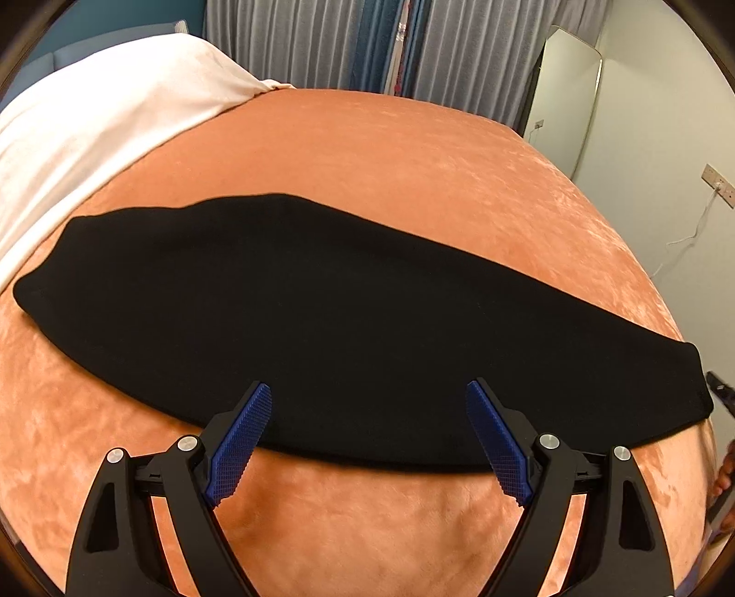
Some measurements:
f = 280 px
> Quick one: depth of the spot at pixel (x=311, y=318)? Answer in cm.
20.6
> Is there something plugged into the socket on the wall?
Yes, a white cable runs down from the wall socket.
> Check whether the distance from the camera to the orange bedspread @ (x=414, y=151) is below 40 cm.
no
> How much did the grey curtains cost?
Can't tell from the photo.
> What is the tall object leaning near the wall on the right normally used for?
It is a mirror, normally used for looking at your reflection.
